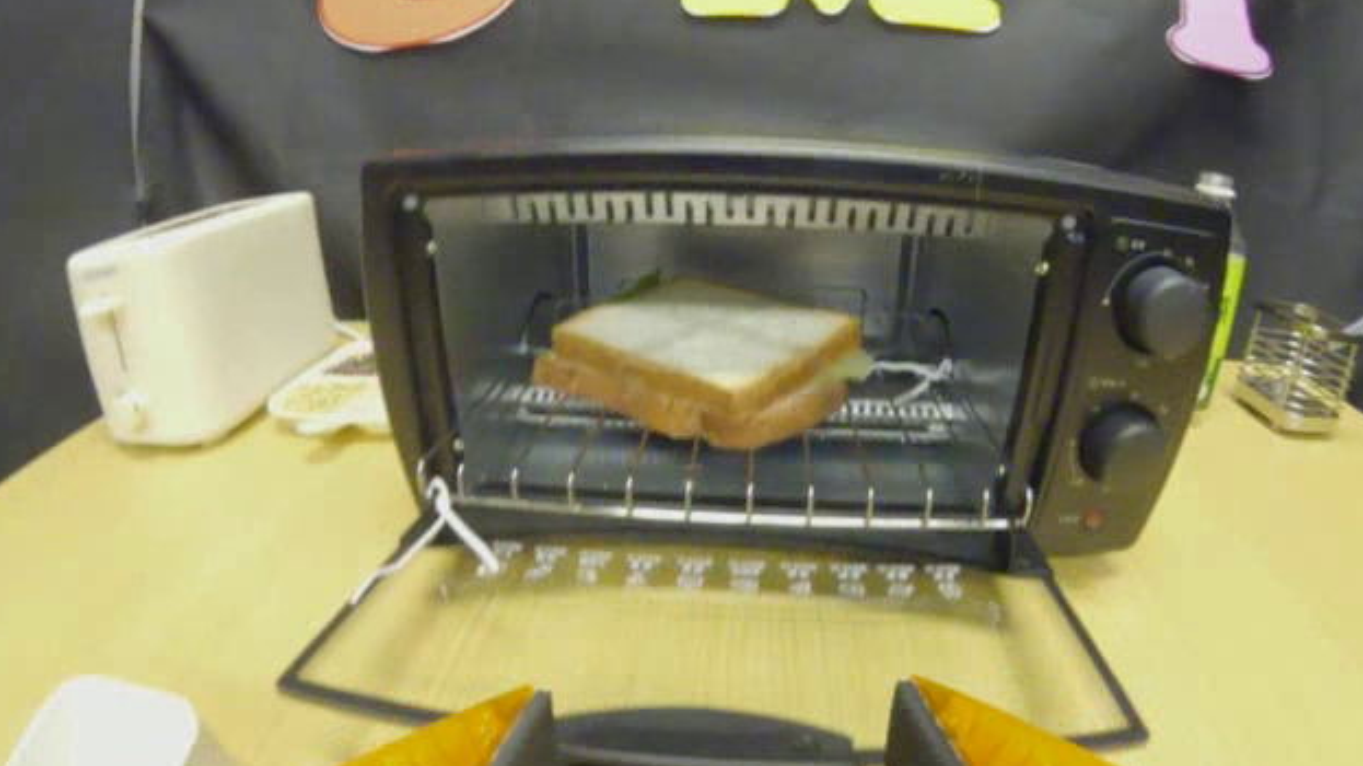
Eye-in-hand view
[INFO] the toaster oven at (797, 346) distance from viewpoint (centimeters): 28
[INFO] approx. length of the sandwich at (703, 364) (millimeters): 124
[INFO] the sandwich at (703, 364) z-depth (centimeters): 27
